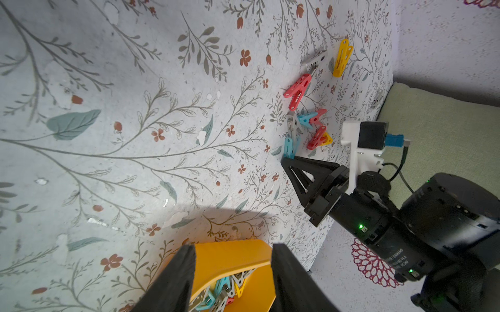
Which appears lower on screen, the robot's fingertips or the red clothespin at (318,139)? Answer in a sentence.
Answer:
In the camera image, the robot's fingertips appear lower than the red clothespin at (318,139).
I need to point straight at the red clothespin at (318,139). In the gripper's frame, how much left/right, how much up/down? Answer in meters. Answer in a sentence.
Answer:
The sideways and vertical offset from the gripper's axis to the red clothespin at (318,139) is 0.162 m right and 0.044 m down.
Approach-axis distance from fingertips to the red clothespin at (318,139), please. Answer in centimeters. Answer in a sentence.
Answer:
The axial distance from the jaws to the red clothespin at (318,139) is 26.3 cm.
